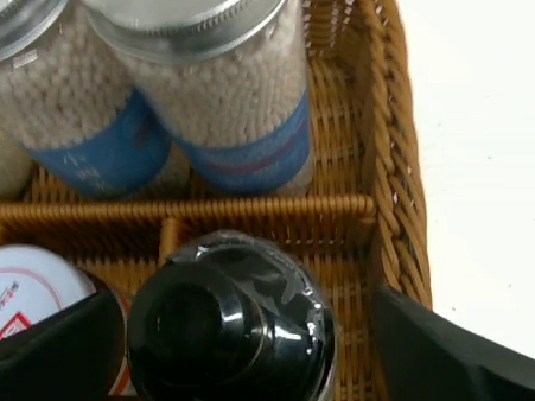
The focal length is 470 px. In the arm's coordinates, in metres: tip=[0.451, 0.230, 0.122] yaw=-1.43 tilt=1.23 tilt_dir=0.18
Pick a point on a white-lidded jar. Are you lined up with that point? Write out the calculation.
White-lidded jar: at (203, 24)
Spot straight below the gripper: (243, 299)
Gap right in the picture ≈ 0.002 m
Gap up in the picture ≈ 0.050 m
Picture right, in the arm's axes = (cos(yaw), sin(yaw)) = (cos(-1.43), sin(-1.43)) = (0.140, -0.990)
Picture up, in the arm's axes = (-sin(yaw), cos(yaw)) = (0.990, 0.140)
Move = gap right × picture right + gap up × picture up = 0.002 × (0.140, -0.990) + 0.050 × (0.990, 0.140) = (0.050, 0.005) m
Target = tip + move = (0.451, 0.230) + (0.050, 0.005) = (0.501, 0.235) m
Length of the move = √(0.050² + 0.005²) = 0.050 m
Lined up (within 0.02 m)? 0.050 ≥ 0.02, so no
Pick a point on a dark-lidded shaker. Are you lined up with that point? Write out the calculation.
Dark-lidded shaker: at (231, 326)
Spot straight below the gripper: (243, 299)
Gap right in the picture ≈ 0.006 m (measured in the arm's xy plane; from this camera angle, the point appears left of the landing spot)
Gap up in the picture ≈ -0.017 m
Picture right, in the arm's axes = (cos(yaw), sin(yaw)) = (cos(-1.43), sin(-1.43)) = (0.140, -0.990)
Picture up, in the arm's axes = (-sin(yaw), cos(yaw)) = (0.990, 0.140)
Move = gap right × picture right + gap up × picture up = 0.006 × (0.140, -0.990) + (-0.017) × (0.990, 0.140) = (-0.016, -0.008) m
Target = tip + move = (0.451, 0.230) + (-0.016, -0.008) = (0.435, 0.222) m
Length of the move = √((-0.016)² + (-0.008)²) = 0.018 m
Lined up (within 0.02 m)? 0.018 < 0.02, so yes
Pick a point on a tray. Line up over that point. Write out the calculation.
Tray: at (358, 228)
Spot straight below the gripper: (243, 299)
Gap right in the picture ≈ 0.043 m
Gap up in the picture ≈ 0.041 m
Picture right, in the arm's axes = (cos(yaw), sin(yaw)) = (cos(-1.43), sin(-1.43)) = (0.140, -0.990)
Picture up, in the arm's axes = (-sin(yaw), cos(yaw)) = (0.990, 0.140)
Move = gap right × picture right + gap up × picture up = 0.043 × (0.140, -0.990) + 0.041 × (0.990, 0.140) = (0.047, -0.037) m
Target = tip + move = (0.451, 0.230) + (0.047, -0.037) = (0.498, 0.193) m
Length of the move = √(0.047² + (-0.037)²) = 0.060 m
Lined up to begin with (within 0.02 m)? 0.060 ≥ 0.02, so no
